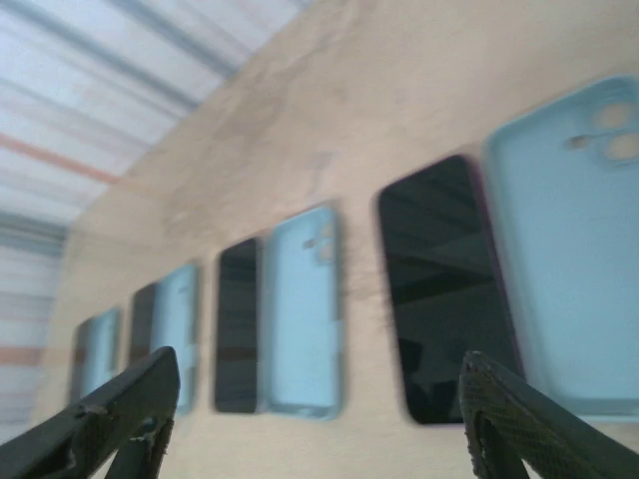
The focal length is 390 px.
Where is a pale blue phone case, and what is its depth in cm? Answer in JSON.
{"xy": [176, 293], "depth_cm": 43.6}
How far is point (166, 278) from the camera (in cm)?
46.1
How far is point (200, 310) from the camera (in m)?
0.40
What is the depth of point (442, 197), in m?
0.23
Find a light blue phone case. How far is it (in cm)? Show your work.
Pixel: (301, 333)
Edges: (299, 416), (302, 213)
Size in the image = √((302 - 299)² + (416 - 213)²) = 203 px
Physical size ≈ 15.2 cm
Depth = focal length × physical size / size in the image = 390 × 15.2 / 203 = 29.2 cm
